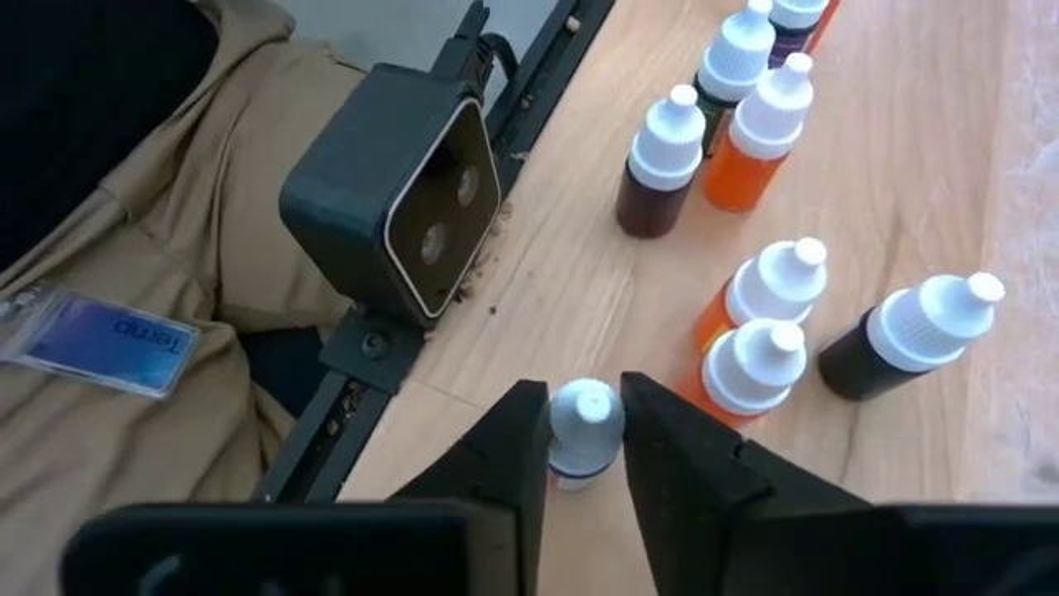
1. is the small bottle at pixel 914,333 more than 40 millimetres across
no
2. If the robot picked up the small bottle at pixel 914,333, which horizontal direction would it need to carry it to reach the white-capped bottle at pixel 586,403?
left
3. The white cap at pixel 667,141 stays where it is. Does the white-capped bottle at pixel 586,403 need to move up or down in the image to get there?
up
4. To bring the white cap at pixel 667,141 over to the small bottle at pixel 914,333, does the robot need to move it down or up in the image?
down
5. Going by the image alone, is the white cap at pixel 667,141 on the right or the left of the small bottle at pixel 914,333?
left
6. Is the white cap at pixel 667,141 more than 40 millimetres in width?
no
